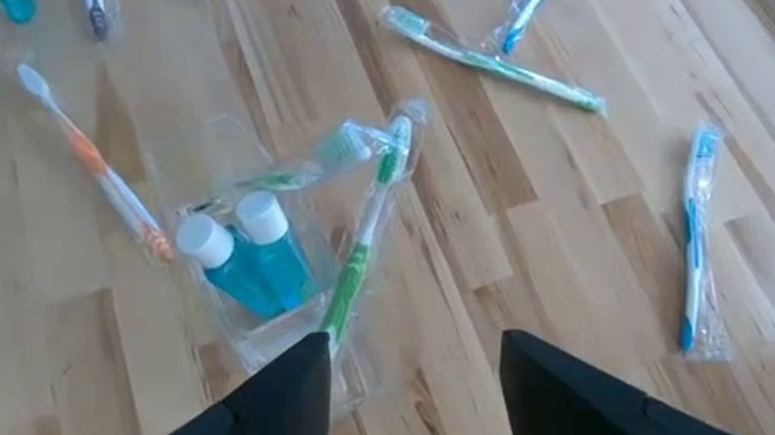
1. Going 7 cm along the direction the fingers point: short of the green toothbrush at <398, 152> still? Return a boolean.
True
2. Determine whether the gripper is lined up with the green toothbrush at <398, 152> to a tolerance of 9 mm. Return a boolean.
False
